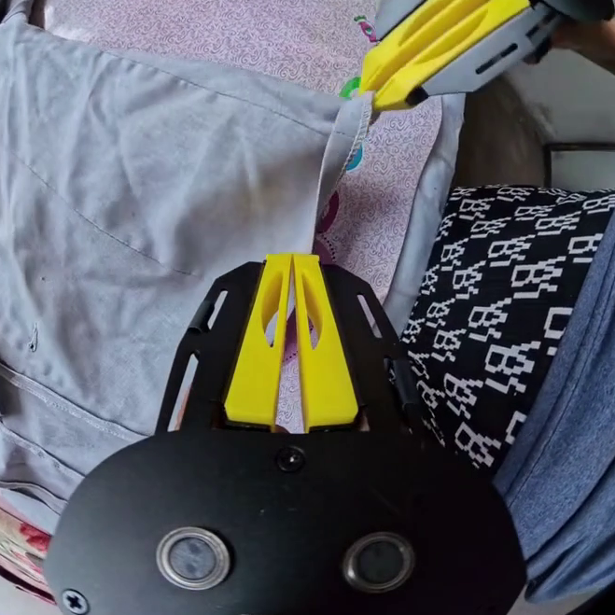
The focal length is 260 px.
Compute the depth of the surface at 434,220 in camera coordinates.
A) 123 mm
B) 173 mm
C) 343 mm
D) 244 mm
D

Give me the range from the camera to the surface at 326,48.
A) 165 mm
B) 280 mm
A

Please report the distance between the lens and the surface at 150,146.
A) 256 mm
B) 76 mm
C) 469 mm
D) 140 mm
D

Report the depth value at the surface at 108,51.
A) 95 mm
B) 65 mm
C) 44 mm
A

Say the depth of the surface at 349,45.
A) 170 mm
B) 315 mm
A

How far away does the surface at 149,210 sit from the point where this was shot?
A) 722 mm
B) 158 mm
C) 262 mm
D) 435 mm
B

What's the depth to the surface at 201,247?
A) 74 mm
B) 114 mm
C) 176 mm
C

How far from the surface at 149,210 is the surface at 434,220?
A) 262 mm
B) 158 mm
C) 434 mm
A

